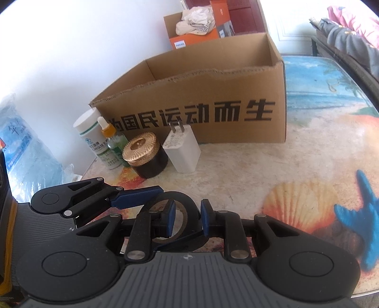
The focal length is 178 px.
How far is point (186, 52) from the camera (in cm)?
34.0
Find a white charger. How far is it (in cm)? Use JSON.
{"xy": [182, 151], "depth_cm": 20.2}
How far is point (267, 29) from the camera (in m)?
1.314
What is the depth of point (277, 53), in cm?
14.6
